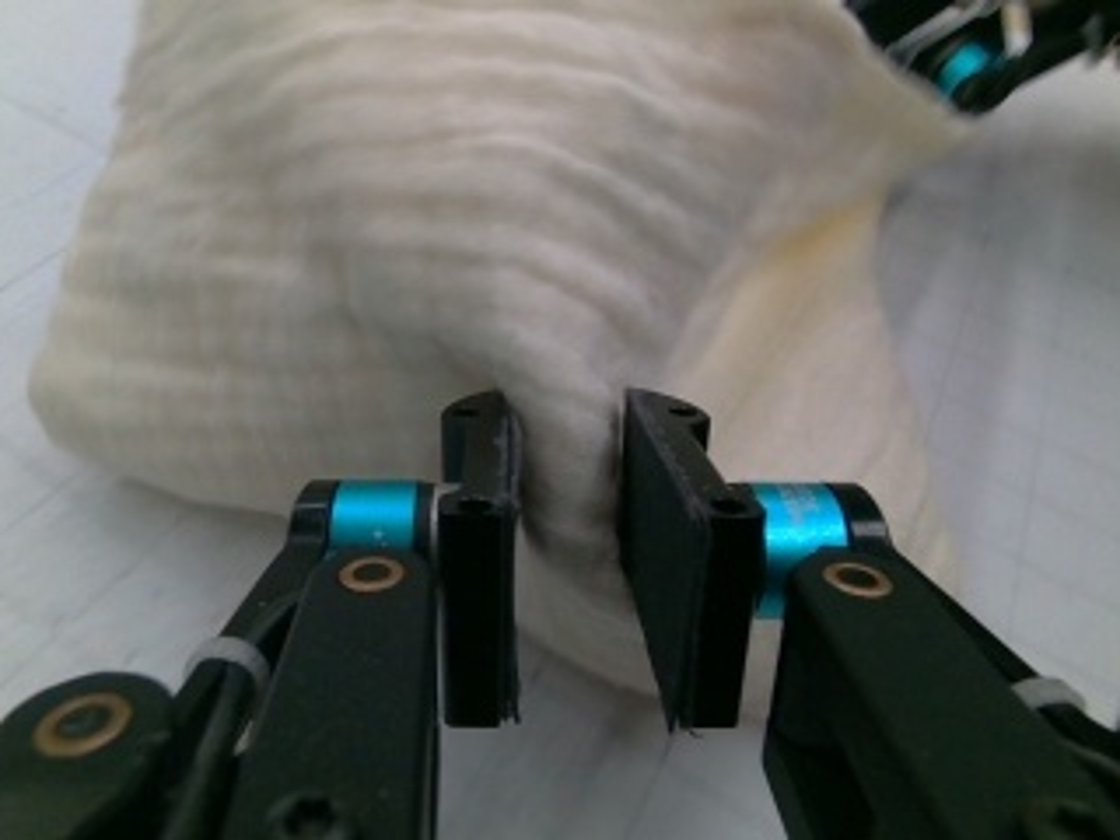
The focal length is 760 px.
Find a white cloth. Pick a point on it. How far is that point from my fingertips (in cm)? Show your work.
Where the fingertips would meet: pixel (559, 470), depth ≈ 11.4 cm
White cloth: pixel (446, 201), depth ≈ 10.9 cm
Forward = object depth − fingertip depth = 10.9 − 11.4 = -0.5 cm
Right of the fingertips ≈ -1.7 cm
Down from the fingertips ≈ -3.9 cm
Distance = √(forward² + right² + down²) = √((-0.5)² + (-1.7)² + (-3.9)²) = 4.3 cm
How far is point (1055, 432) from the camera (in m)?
0.184
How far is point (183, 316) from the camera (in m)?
0.125
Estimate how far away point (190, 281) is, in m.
0.124
